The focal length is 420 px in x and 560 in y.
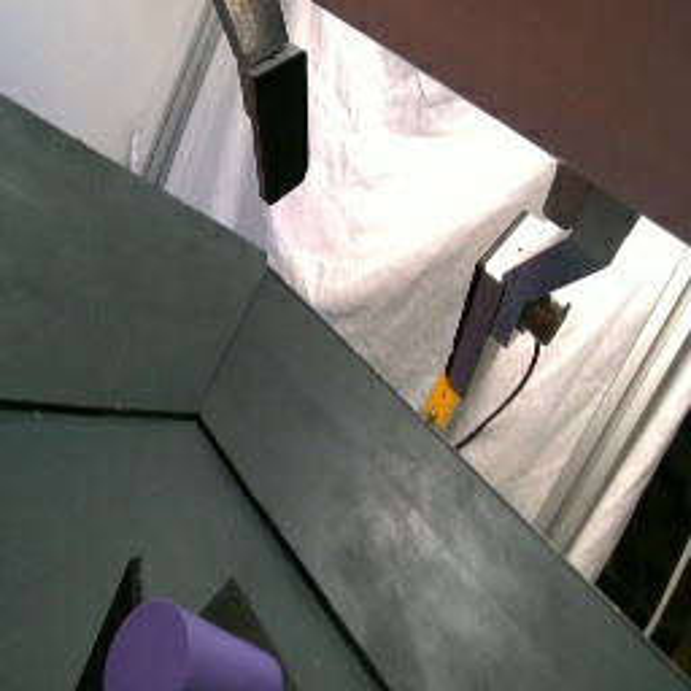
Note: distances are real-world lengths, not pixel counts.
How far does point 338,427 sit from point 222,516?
0.518ft

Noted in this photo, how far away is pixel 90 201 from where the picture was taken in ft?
1.42

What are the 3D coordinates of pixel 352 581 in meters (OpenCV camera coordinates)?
(0.015, 0.174, 0.419)

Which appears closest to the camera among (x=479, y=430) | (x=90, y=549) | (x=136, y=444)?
(x=90, y=549)

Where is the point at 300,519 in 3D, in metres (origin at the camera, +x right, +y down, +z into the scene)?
(-0.039, 0.137, 0.452)

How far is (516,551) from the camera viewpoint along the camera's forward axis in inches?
17.27

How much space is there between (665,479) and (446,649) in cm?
251.5

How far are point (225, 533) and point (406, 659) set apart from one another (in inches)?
7.52

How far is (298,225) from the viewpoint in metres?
0.75

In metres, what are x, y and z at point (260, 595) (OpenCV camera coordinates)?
(-0.069, 0.165, 0.376)

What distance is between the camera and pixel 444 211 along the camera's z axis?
2.042 feet

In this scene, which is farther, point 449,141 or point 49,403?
point 449,141

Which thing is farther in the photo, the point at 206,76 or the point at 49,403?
the point at 206,76

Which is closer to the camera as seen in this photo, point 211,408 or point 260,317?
point 211,408

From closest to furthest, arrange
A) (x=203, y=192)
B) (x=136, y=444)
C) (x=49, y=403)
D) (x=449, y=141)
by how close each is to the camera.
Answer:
(x=49, y=403) < (x=136, y=444) < (x=449, y=141) < (x=203, y=192)

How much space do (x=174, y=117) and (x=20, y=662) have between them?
34.45 inches

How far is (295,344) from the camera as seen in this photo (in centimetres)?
58.4

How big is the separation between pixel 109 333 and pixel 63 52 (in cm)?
62.5

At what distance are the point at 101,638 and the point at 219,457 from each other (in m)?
0.28

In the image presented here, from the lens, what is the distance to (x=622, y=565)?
226.5cm

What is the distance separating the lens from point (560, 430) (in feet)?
1.76

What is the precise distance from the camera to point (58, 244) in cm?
39.9

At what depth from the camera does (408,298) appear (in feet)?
2.09
